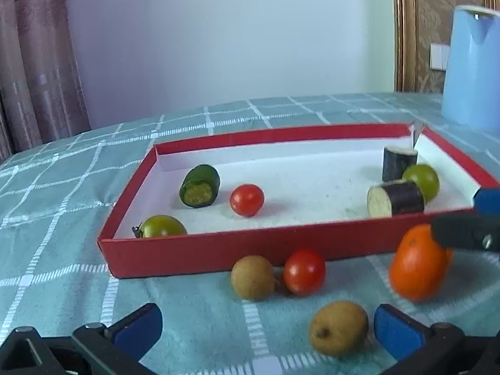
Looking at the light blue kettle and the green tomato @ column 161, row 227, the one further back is the light blue kettle.
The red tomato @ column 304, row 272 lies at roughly 18.0 centimetres from the camera.
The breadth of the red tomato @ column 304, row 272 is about 2.5 centimetres.
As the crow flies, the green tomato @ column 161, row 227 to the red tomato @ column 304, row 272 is 9.7 centimetres.
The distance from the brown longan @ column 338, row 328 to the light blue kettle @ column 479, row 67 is 55.0 centimetres.
